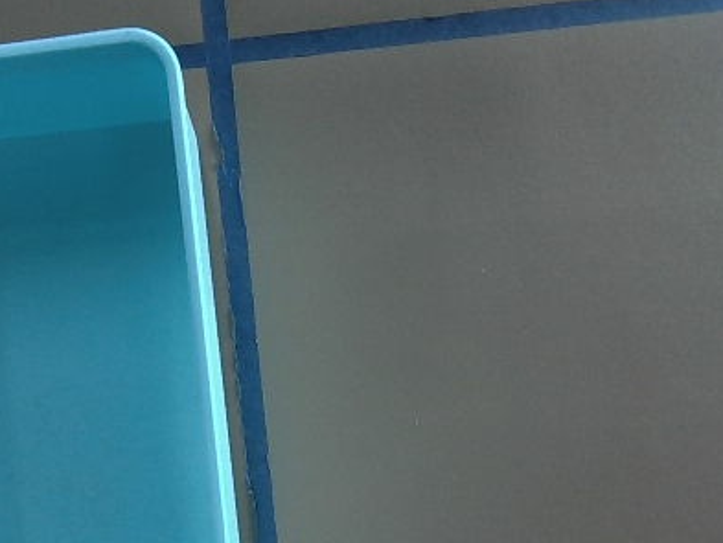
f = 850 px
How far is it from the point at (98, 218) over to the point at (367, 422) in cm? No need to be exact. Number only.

14

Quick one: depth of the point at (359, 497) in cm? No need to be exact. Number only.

36

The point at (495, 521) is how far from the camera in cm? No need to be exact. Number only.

36

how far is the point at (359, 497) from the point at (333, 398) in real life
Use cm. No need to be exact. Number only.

4

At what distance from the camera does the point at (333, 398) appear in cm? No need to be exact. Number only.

36

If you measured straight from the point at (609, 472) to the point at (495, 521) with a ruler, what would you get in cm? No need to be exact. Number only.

5

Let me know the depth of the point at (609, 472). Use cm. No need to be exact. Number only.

37

